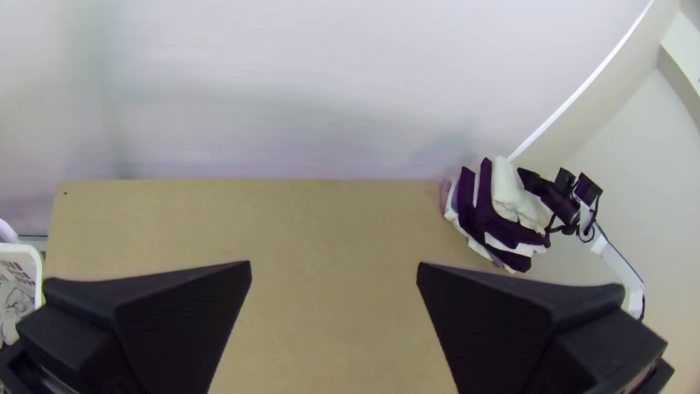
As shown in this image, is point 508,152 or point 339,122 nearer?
point 339,122

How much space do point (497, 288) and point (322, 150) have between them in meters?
0.631

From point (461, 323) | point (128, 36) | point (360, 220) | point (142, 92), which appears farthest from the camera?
point (360, 220)

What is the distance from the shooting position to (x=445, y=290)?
8.7 cm

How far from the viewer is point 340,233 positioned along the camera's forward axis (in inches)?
22.25

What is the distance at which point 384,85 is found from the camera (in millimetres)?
555

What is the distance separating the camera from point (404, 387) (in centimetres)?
42.7

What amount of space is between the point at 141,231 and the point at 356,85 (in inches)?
19.23

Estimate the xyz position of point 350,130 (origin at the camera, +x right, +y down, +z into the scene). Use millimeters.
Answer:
(2, -155, 644)

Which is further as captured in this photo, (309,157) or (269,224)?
(309,157)

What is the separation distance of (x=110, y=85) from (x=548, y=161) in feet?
5.978

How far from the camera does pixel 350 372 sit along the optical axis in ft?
1.341

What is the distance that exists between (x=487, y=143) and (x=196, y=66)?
3.056ft

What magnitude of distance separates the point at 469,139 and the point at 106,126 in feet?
3.205

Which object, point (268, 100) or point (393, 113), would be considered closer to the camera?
point (268, 100)

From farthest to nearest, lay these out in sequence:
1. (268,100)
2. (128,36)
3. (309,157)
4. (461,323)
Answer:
(309,157)
(268,100)
(128,36)
(461,323)

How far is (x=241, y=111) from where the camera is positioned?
48.8 centimetres

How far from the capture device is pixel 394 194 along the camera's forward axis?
2.310ft

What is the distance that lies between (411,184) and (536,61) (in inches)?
21.07

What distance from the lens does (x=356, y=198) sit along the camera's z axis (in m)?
0.642

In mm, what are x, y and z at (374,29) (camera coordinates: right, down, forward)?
(47, -294, 429)

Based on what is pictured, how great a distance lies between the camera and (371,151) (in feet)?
2.413

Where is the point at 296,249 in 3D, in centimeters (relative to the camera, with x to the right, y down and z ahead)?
(-9.8, 9.6, 50.0)
